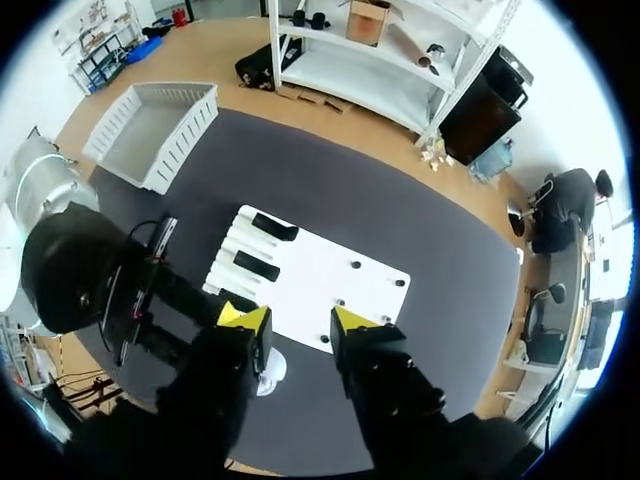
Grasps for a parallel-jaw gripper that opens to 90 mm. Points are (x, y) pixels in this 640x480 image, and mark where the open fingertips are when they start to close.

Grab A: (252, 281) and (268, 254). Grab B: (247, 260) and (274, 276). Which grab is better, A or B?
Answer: A

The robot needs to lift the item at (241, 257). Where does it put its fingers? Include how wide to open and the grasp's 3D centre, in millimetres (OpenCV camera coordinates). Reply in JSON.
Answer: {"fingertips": [[253, 280], [264, 254]], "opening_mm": 42, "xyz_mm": [-70, 49, 299]}

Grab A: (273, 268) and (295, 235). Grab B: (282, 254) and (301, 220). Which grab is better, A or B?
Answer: B

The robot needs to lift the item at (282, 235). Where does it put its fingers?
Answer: [[269, 242], [281, 217]]

